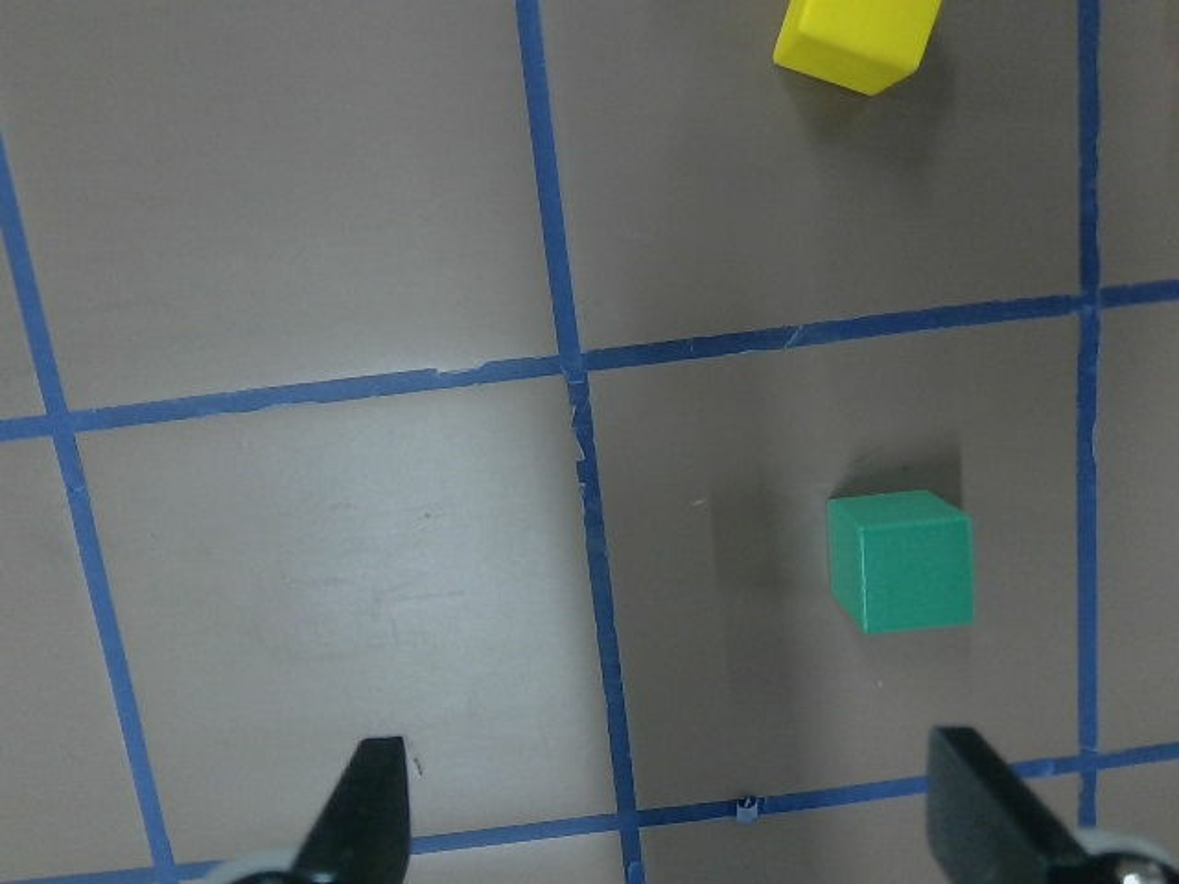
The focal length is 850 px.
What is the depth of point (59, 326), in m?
0.39
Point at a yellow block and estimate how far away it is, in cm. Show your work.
Position in the image: (857, 45)
Endpoints: (776, 46), (925, 46)
Size in pixels = 925 − 776 = 149 px
Actual size ≈ 6.0 cm
Depth = focal length × actual size ÷ size in pixels = 850 × 6.0 ÷ 149 = 34.2 cm
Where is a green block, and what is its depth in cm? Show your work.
Position in the image: (898, 547)
Endpoints: (831, 567), (971, 555)
Size in pixels = √((971 − 831)² + (567 − 555)²) = 141 px
Actual size ≈ 6.2 cm
Depth = focal length × actual size ÷ size in pixels = 850 × 6.2 ÷ 141 = 37.4 cm
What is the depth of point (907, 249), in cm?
39.2
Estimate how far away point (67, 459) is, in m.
0.40
